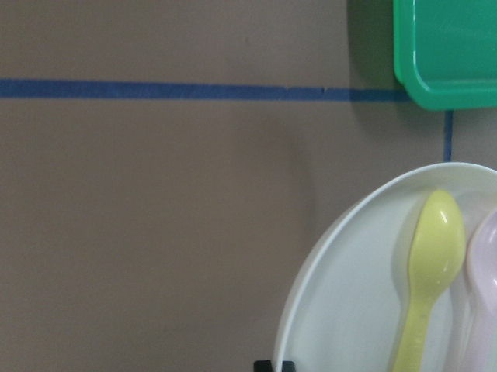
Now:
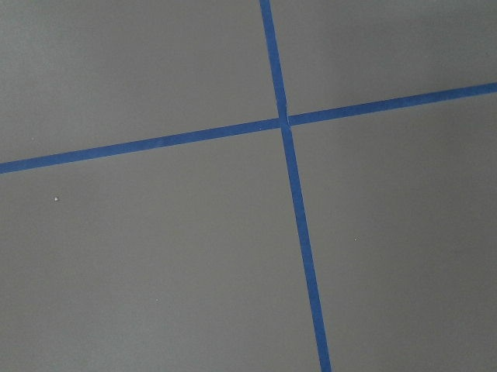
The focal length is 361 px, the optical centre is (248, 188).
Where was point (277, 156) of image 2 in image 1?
out of view
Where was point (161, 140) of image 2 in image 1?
out of view
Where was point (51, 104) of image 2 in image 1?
out of view
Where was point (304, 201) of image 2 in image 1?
out of view
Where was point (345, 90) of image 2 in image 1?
[1, 52]
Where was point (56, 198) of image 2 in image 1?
out of view
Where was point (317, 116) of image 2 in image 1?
out of view
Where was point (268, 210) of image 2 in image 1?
out of view
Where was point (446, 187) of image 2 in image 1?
[166, 234]
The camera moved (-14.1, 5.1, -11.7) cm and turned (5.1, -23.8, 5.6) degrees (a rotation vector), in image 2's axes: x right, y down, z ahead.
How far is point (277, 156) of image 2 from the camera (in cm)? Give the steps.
Same point in image 1: out of view, so can't triangulate
Depth by eye ≈ 35.0 cm
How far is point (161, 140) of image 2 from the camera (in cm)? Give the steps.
Same point in image 1: out of view, so can't triangulate
Depth by eye ≈ 35.0 cm
